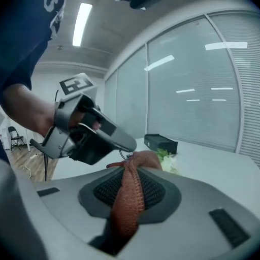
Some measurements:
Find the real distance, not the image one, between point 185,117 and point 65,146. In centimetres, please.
approx. 93.2 cm

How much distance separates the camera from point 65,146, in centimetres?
approx. 9.8 cm

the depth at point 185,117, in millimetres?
approx. 705 mm

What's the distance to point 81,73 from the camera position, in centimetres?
approx. 231.3 cm

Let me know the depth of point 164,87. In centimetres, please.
approx. 86.9 cm

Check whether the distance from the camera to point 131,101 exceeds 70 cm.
yes

